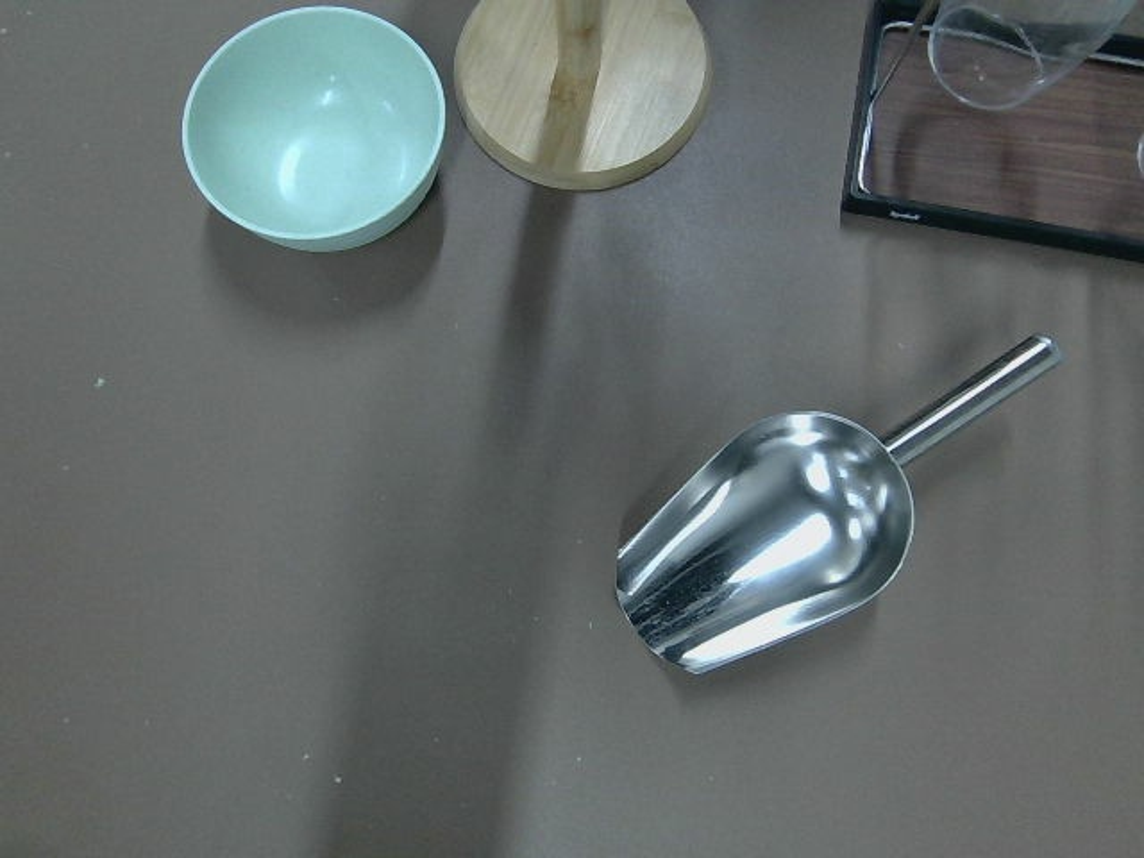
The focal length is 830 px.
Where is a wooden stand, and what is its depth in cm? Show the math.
Position in the image: (581, 93)
Endpoints: (458, 94), (706, 94)
Span in pixels = 706 − 458 = 248 px
Real span ≈ 14.3 cm
Depth = focal length × real span / span in pixels = 830 × 14.3 / 248 = 47.9 cm
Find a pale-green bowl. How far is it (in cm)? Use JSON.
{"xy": [315, 115], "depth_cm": 47.3}
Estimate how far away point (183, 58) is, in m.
0.49
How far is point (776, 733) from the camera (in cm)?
40.6
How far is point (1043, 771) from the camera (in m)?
0.40
